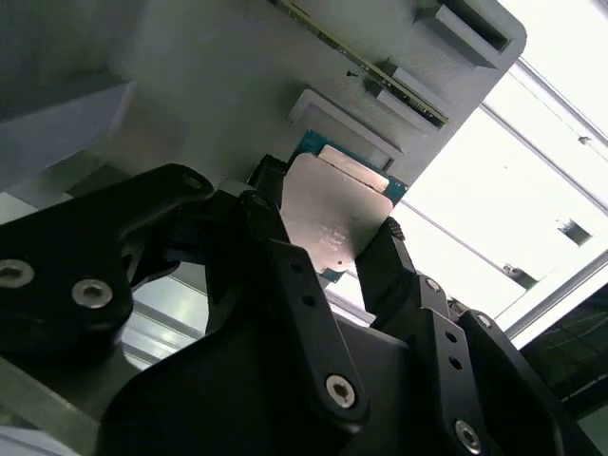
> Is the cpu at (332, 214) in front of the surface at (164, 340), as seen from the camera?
Yep
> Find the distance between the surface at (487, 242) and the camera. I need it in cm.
22.2 cm, roughly.
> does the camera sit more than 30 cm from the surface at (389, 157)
Nope
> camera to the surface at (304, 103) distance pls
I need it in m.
About 0.168 m from the camera.
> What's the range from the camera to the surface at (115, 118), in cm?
Approximately 17.9 cm.
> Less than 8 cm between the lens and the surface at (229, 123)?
Nope
